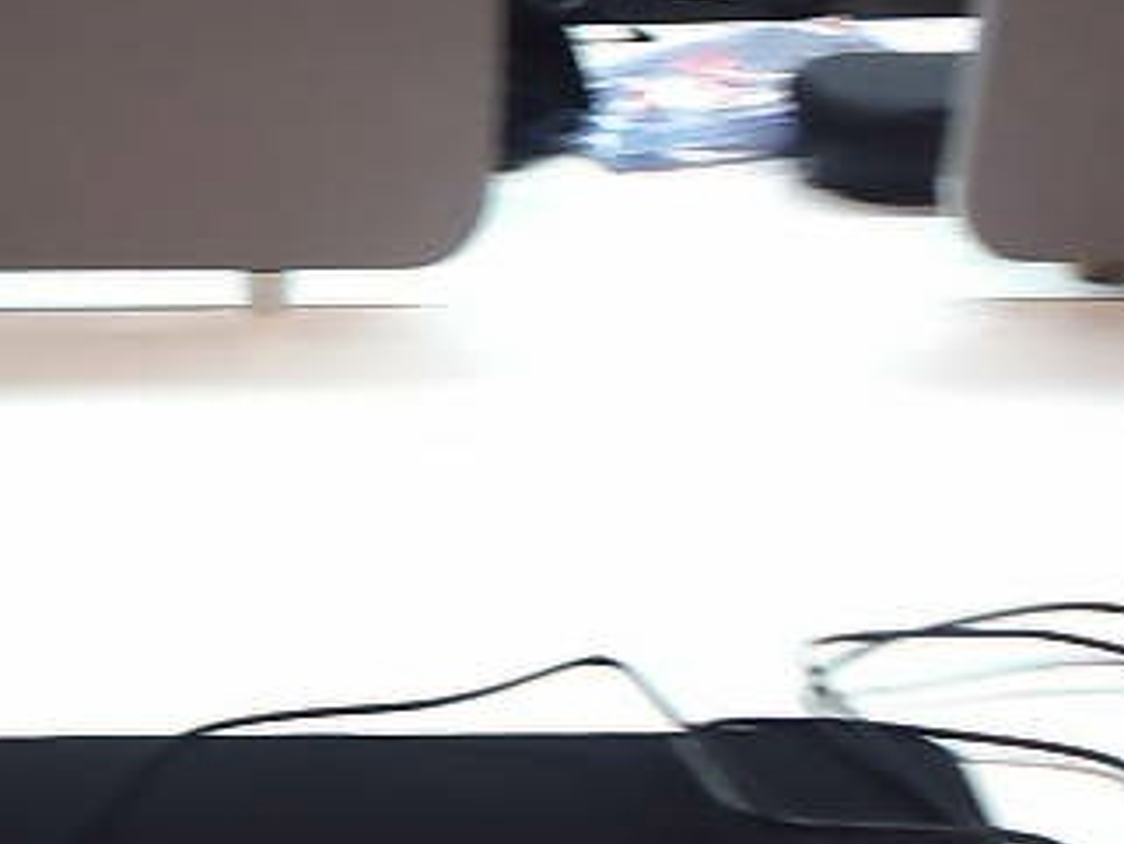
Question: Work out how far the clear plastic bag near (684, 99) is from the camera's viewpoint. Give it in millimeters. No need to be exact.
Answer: 1007mm

